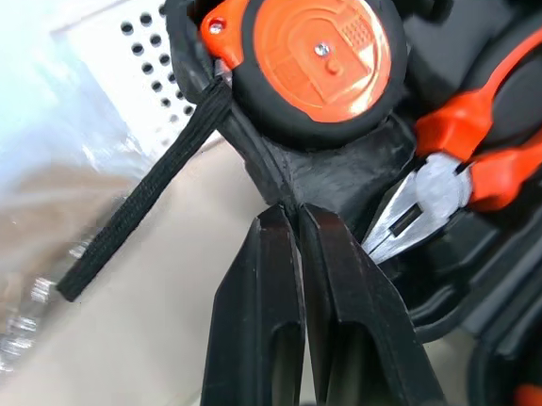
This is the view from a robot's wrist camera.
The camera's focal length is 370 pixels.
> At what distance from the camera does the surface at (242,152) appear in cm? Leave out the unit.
9.9
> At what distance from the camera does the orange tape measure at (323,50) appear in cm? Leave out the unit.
10.3
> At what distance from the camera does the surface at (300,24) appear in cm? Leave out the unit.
10.1
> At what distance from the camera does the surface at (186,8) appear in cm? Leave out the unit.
9.5
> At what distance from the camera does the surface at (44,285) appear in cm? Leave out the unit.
21.5
